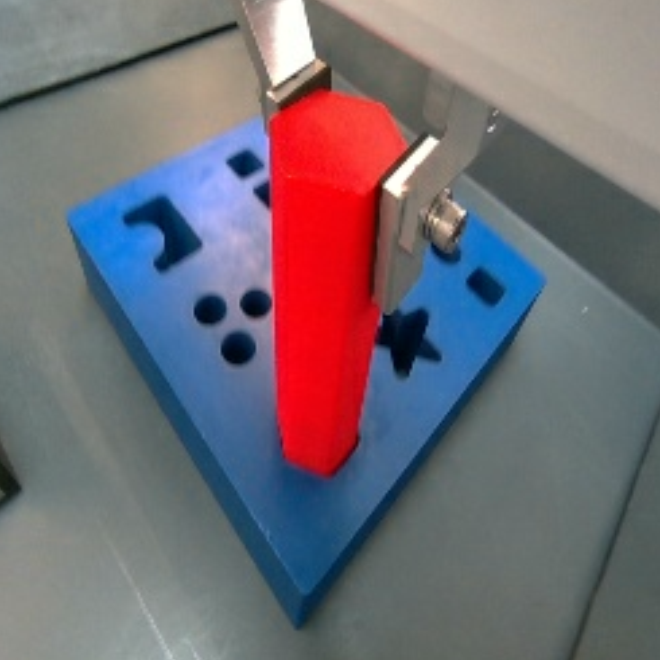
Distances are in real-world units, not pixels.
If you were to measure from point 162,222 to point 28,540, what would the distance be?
16.6cm

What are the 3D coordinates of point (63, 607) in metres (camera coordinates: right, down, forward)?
(-0.132, 0.103, 0.204)

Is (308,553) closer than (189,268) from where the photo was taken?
Yes

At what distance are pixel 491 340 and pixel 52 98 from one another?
43.1cm

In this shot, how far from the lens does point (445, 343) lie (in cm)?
25.3

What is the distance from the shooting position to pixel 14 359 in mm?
263

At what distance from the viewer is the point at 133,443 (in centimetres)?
24.8

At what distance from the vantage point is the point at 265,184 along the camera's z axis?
30.4 centimetres

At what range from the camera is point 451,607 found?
0.750 feet

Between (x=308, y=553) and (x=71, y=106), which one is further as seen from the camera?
(x=71, y=106)

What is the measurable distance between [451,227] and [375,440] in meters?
0.119

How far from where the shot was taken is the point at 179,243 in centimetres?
29.9

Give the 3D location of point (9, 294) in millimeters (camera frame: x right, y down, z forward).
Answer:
(-223, -18, 286)

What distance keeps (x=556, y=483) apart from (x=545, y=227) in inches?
7.63

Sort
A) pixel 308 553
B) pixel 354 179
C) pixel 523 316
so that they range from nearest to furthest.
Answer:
pixel 354 179 < pixel 308 553 < pixel 523 316

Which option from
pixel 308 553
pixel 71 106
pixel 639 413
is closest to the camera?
pixel 308 553

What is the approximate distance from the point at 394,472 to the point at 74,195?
308 mm

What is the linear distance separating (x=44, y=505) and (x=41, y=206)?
19.5cm

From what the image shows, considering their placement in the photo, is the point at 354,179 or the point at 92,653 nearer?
the point at 354,179

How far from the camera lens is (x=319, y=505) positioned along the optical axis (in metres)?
0.196

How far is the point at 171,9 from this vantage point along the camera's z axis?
18.37 inches

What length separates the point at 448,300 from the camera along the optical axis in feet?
0.886

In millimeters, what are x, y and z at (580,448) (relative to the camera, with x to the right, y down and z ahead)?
(172, 61, 289)
